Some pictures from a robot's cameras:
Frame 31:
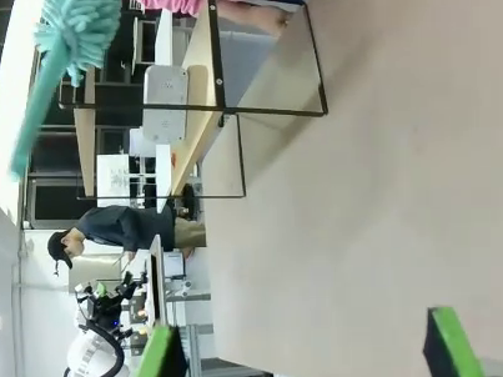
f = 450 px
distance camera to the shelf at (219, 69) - 0.58 meters
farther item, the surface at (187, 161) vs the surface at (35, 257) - The surface at (35, 257)
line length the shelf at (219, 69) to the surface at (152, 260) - 2.06 meters
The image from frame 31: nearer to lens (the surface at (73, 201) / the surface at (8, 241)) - The surface at (8, 241)
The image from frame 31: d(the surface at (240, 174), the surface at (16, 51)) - 6.09 meters
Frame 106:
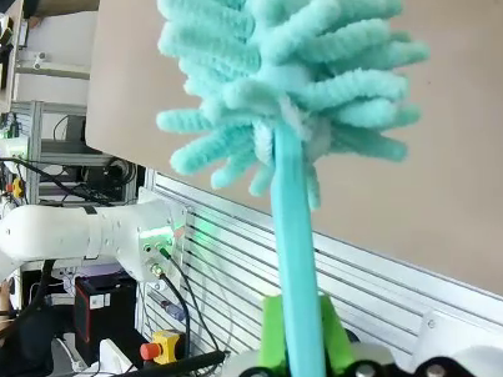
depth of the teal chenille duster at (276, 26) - 0.12 meters
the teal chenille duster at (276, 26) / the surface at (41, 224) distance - 0.78 meters
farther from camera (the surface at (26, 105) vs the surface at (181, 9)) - The surface at (26, 105)
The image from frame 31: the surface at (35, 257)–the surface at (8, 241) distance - 0.53 meters
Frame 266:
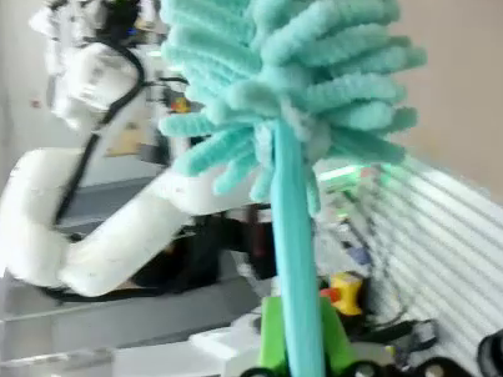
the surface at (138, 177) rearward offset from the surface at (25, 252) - 4.58 meters
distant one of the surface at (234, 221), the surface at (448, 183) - The surface at (234, 221)
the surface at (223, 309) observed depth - 3.86 meters
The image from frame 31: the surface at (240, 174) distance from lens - 1.00 meters
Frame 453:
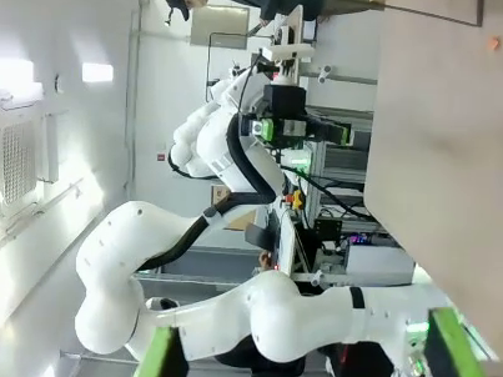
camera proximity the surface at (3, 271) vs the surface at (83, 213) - The surface at (3, 271)
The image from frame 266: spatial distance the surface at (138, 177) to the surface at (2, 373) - 2.94 meters
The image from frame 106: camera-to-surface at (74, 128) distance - 2.87 meters
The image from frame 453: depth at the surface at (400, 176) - 0.78 meters
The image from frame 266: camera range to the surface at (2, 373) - 2.85 meters
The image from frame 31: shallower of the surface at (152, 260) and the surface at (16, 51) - The surface at (152, 260)
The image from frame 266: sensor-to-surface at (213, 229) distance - 2.73 meters
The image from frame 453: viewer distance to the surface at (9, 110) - 2.49 meters
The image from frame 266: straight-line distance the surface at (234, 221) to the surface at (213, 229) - 0.16 meters
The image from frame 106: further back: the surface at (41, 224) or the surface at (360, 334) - The surface at (41, 224)
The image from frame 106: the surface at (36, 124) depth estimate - 2.03 meters
